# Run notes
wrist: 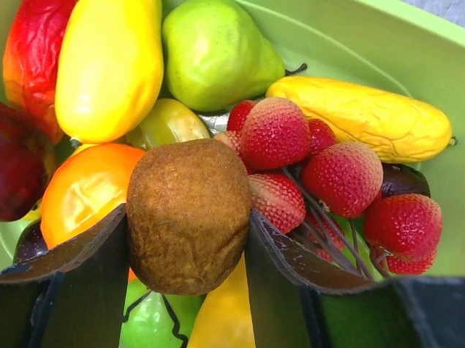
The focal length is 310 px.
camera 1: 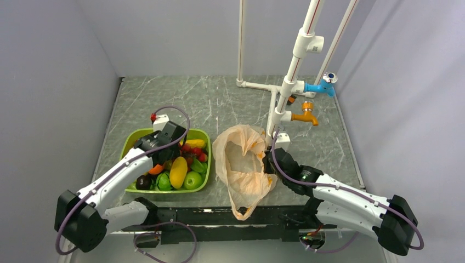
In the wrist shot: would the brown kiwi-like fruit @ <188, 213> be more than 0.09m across no
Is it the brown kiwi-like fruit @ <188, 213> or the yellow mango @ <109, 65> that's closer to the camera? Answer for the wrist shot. the brown kiwi-like fruit
